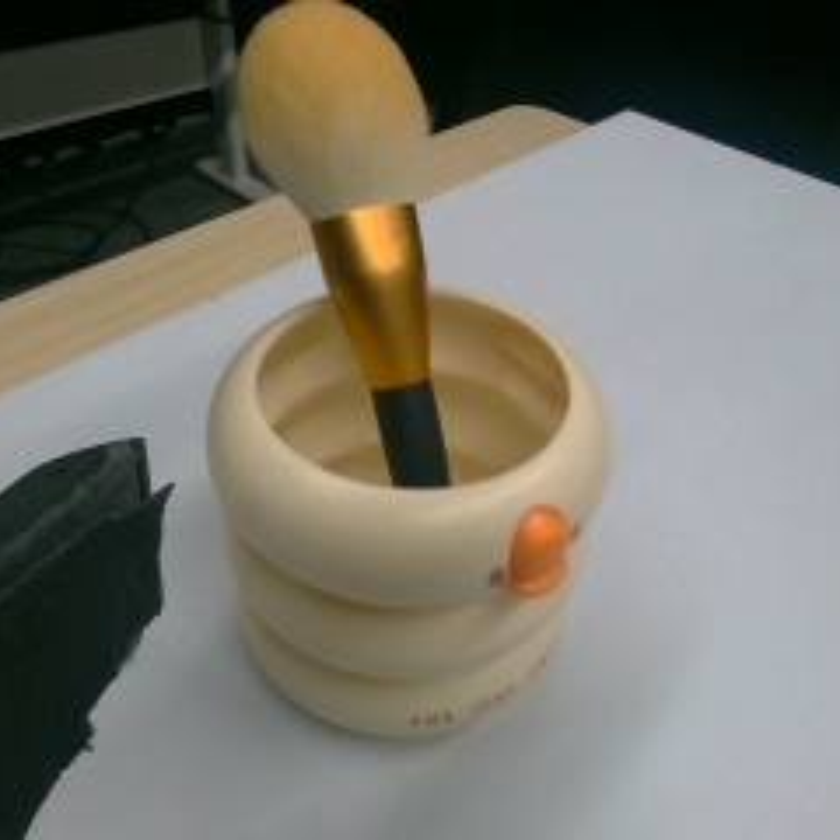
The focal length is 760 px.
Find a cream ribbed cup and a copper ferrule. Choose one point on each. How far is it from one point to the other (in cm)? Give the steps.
Cream ribbed cup: pixel (404, 628), depth ≈ 18.0 cm
Copper ferrule: pixel (369, 239), depth ≈ 18.8 cm
Offset across the image ≈ 9.4 cm
Depth offset = 18.8 - 18.0 = 0.8 cm
Total distance = sqrt(offset across the image^2 + depth offset^2) = sqrt(9.4^2 + 0.8^2) = 9.4 cm
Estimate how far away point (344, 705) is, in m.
0.205
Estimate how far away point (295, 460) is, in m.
0.166
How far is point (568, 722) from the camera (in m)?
0.232
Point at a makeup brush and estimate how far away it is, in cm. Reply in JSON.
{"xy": [330, 106], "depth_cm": 17.6}
